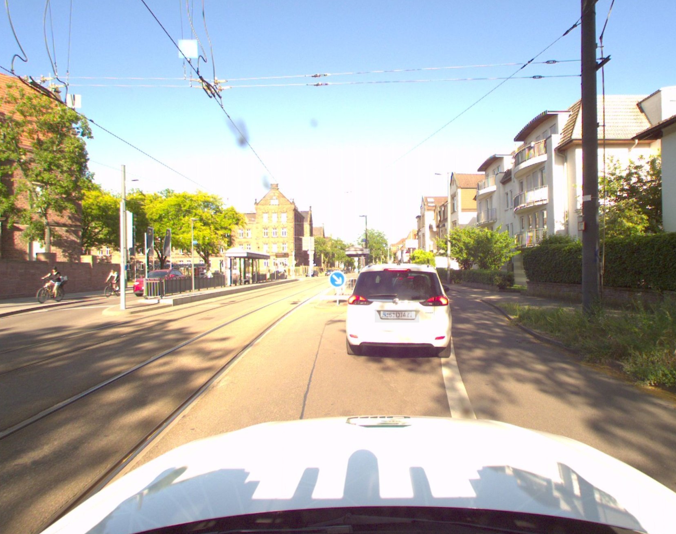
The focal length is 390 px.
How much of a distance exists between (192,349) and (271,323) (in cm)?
352

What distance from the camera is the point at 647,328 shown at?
5.55m

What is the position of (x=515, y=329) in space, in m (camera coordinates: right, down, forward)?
(4.53, 1.57, 9.64)

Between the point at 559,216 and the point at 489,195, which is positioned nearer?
the point at 559,216

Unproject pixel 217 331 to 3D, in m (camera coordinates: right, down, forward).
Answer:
(-2.97, 1.61, 10.33)

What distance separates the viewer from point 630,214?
1566 cm

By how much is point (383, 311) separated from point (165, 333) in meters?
6.53

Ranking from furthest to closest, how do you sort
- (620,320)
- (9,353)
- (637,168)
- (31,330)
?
(637,168)
(31,330)
(9,353)
(620,320)

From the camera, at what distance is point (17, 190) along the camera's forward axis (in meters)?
33.5

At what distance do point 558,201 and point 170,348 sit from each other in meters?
23.6

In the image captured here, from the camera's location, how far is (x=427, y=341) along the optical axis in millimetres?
6127

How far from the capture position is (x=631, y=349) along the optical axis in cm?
496

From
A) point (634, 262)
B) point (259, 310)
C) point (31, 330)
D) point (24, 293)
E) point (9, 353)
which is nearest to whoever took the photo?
point (9, 353)

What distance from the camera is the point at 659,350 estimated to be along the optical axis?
4964mm

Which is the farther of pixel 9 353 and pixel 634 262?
pixel 634 262

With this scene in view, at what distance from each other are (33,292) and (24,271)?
1.49 metres

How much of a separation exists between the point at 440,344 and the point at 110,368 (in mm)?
5369

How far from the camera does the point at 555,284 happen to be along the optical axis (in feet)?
51.6

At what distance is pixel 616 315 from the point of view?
6733 millimetres

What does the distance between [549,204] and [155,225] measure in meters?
48.0

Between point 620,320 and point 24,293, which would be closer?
point 620,320

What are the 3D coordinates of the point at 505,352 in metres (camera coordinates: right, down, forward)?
(3.15, 1.56, 7.07)

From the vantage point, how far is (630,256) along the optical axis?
11.0 m
